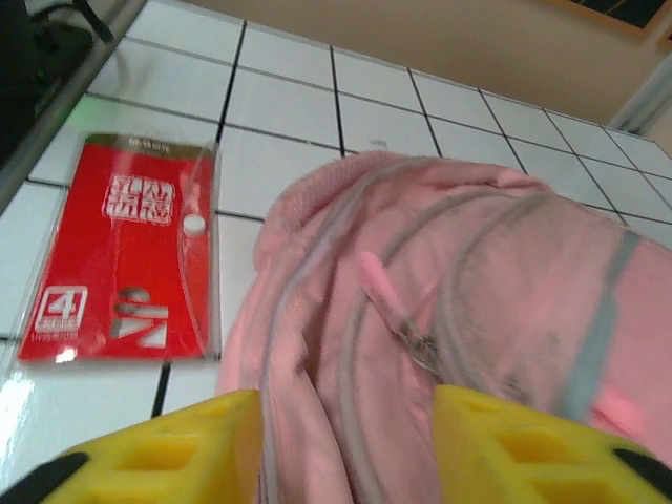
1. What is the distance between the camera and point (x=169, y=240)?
23.0cm
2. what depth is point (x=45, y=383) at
17.3cm
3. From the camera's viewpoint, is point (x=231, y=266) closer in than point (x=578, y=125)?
yes
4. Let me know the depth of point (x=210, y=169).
28.2cm
